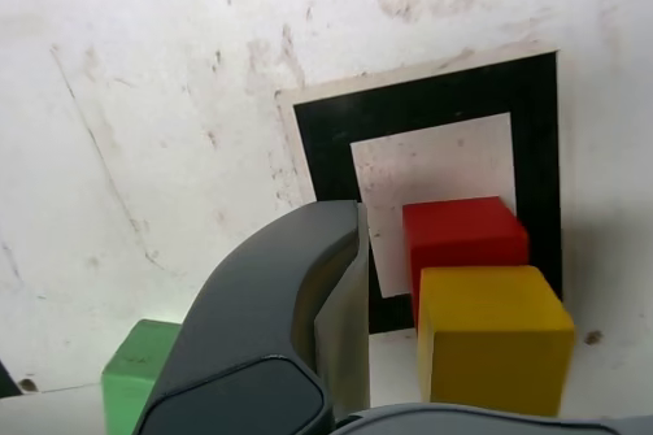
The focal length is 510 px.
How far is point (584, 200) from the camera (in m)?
0.195
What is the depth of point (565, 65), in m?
0.173
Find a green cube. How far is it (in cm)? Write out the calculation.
Position in the image: (139, 379)
Endpoints: (105, 428), (155, 321)
Apparent size = sqrt((155 - 105)^2 + (428 - 321)^2) = 118 px
Physical size: about 4.9 cm
Distance from the camera = focal length * physical size / apparent size = 510 * 4.9 / 118 = 21.2 cm
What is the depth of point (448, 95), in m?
0.179
